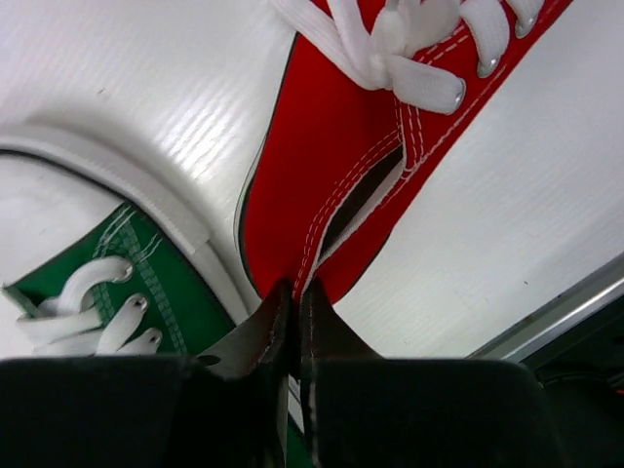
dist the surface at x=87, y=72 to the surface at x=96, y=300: 0.10 metres
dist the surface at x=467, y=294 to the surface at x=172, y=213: 0.16 metres
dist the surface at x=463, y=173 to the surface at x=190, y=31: 0.14 metres
